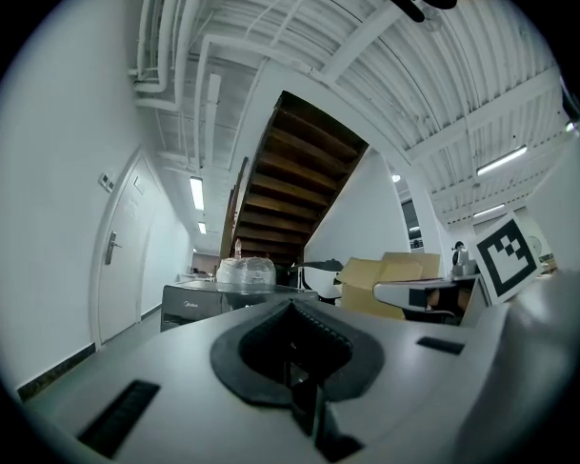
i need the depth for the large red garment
No large red garment in view, so I can't say.
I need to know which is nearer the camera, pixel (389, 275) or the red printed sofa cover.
The camera can't see the red printed sofa cover from here.
